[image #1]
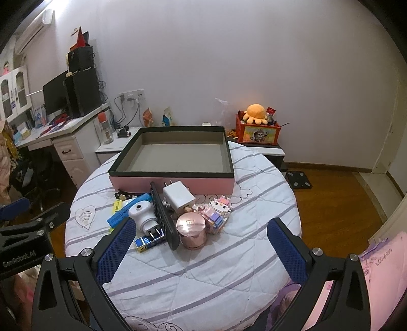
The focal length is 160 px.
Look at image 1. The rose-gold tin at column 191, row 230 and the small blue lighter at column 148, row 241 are 8.3 centimeters apart.
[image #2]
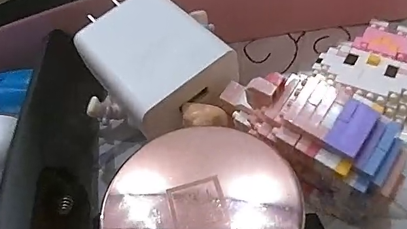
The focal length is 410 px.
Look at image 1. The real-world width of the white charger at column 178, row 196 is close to 4.4 centimeters.
